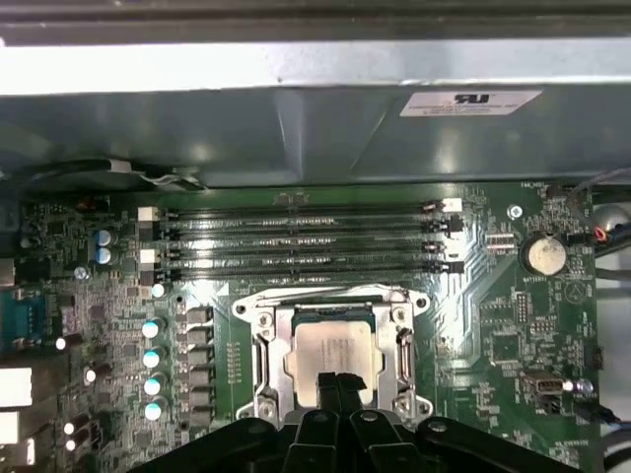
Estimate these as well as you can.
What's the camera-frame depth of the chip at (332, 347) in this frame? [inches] 7.8 in.
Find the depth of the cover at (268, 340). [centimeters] 20.1 cm.
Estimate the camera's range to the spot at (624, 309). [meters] 0.224 m.
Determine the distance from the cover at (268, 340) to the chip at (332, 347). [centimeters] 3.3 cm.
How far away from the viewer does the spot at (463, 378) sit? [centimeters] 20.7 cm.
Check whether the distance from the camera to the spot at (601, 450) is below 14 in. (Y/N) Y.
